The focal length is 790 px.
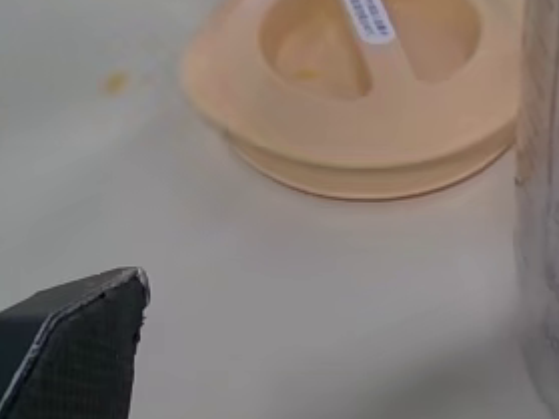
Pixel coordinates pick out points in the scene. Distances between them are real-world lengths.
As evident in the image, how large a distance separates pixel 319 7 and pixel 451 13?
0.051 metres

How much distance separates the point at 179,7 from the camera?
357 mm

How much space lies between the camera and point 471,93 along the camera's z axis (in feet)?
0.901

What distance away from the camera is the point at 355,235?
259 mm

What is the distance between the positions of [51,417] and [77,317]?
0.44 inches

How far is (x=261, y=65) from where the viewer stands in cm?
29.2

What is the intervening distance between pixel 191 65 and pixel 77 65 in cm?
6.3

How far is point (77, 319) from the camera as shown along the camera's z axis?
8.0 cm

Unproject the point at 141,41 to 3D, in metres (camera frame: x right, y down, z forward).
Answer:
(-0.057, -0.070, 0.343)

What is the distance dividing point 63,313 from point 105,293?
0.010 meters

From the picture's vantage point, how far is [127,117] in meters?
0.310

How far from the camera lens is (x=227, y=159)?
0.949 ft

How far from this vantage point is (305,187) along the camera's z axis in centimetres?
27.4

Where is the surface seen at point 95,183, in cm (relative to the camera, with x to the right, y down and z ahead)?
(-6.5, -0.9, 28.8)

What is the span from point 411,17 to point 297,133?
0.243 ft

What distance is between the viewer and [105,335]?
87 mm

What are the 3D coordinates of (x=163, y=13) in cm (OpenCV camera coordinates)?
(-5.0, -8.5, 35.5)
